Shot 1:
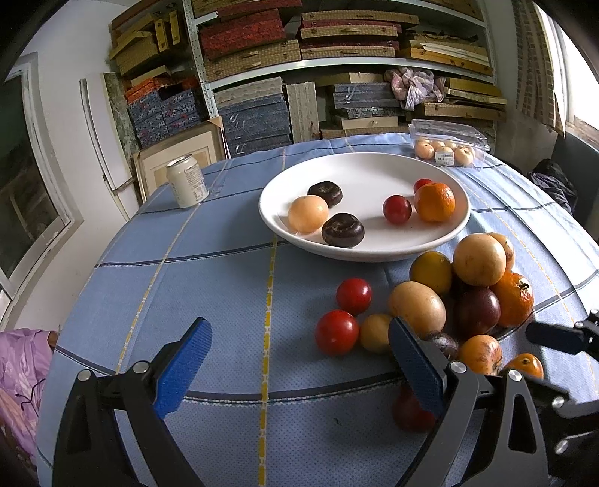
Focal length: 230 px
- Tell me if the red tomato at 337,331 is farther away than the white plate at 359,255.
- nope
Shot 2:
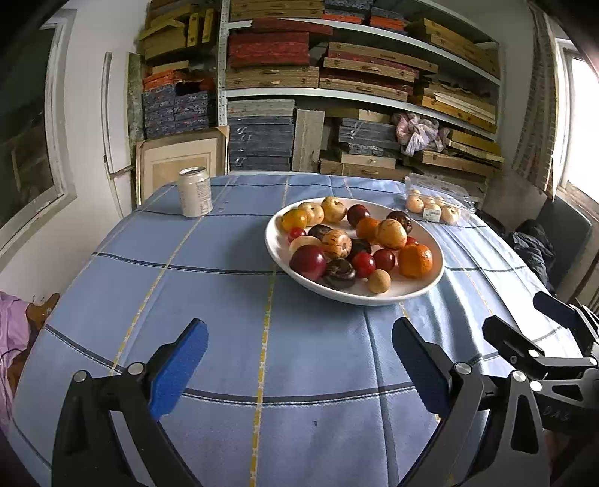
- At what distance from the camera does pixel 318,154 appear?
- 130.5 centimeters
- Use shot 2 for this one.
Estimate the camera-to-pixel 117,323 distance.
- 20.0 centimeters
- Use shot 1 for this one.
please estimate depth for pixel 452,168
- 35.6 centimeters
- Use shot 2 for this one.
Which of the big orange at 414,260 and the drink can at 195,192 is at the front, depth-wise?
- the big orange
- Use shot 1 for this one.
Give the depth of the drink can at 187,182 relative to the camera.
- 35.2 centimeters
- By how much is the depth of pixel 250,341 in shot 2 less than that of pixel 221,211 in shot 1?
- 13.5 centimeters
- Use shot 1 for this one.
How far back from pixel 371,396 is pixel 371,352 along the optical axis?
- 2.3 centimeters
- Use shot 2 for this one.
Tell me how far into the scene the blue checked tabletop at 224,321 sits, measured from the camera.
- 22.7 centimeters
